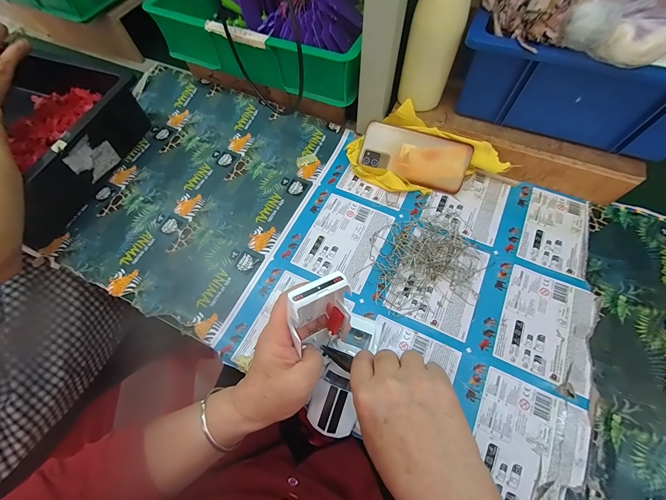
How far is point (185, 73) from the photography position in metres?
0.566

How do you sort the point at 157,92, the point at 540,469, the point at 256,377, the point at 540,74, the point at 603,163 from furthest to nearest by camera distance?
1. the point at 157,92
2. the point at 603,163
3. the point at 540,74
4. the point at 540,469
5. the point at 256,377

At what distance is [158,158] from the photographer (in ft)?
1.629

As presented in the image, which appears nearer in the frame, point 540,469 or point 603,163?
point 540,469

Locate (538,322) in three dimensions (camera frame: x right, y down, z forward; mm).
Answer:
(260, 91, 355)

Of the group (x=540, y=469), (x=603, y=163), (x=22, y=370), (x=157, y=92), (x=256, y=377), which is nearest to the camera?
(x=256, y=377)

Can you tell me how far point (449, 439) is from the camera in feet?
0.620

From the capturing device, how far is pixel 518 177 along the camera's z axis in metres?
0.445

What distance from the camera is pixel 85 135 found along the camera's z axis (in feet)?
1.368

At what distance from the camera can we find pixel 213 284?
0.394 metres

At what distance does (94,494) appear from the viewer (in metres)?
0.225

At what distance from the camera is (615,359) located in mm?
331

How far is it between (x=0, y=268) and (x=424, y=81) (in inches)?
22.08

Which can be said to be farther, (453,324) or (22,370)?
(22,370)

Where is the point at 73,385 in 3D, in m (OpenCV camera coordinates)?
(-0.455, 0.238, 0.493)

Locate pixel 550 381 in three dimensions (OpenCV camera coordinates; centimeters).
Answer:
(25.0, 15.1, 32.2)

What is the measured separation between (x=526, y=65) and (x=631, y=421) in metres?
0.417

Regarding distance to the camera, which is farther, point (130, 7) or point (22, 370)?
point (130, 7)

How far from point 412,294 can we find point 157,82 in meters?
0.638

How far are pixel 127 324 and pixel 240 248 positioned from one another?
40.6 cm

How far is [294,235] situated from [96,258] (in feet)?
0.967

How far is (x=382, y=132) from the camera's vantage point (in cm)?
44.4

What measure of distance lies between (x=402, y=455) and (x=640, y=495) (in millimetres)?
295
